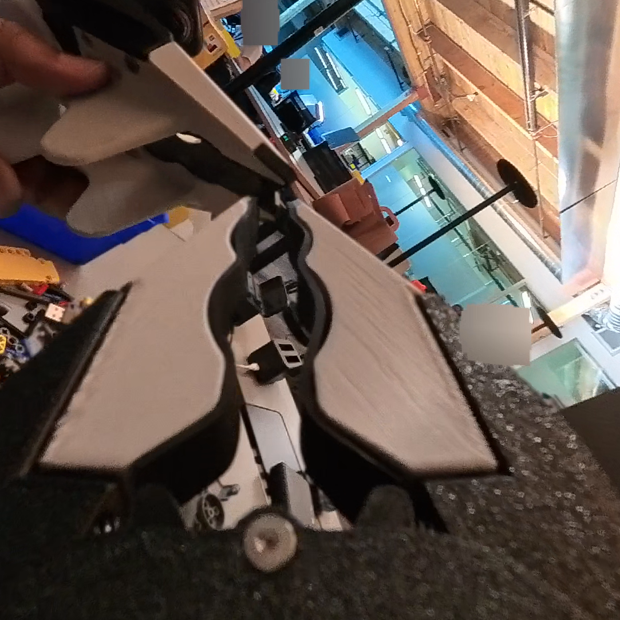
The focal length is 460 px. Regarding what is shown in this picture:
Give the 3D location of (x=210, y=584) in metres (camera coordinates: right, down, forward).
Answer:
(-0.011, 0.028, 0.052)

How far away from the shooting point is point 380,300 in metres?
0.10

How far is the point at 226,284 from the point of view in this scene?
0.10 meters

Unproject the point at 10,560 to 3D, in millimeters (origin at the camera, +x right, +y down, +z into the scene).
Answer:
(-35, 28, 56)

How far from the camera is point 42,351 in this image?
0.262 feet

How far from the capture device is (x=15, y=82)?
0.15m

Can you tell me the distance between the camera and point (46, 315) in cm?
35.9

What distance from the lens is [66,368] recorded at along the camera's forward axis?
7.7cm

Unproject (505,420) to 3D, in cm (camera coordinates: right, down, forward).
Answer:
(2.9, 1.6, 7.5)

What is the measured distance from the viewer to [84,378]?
0.08m

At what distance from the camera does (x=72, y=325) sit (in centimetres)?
8.5

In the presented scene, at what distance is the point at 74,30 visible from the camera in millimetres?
153
